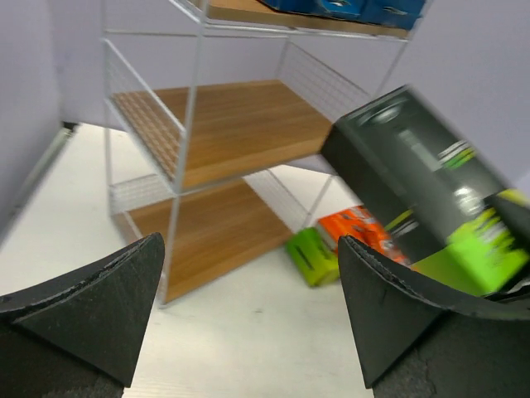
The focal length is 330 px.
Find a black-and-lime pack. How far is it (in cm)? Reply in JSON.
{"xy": [424, 182], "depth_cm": 27.2}
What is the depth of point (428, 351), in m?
0.069
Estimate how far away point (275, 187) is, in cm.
75.8
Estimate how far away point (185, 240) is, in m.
0.568
